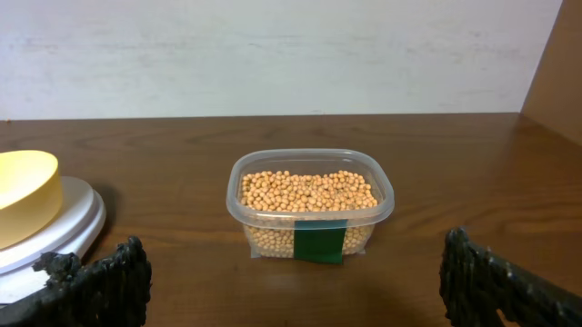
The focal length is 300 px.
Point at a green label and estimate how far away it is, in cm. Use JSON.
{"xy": [318, 242], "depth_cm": 27.0}
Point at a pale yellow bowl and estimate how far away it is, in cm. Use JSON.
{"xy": [21, 169], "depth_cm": 31.3}
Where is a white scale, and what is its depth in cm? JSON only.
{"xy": [67, 236], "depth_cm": 28.2}
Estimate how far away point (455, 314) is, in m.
0.082
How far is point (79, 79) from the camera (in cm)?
55.7
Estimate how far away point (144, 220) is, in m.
0.350
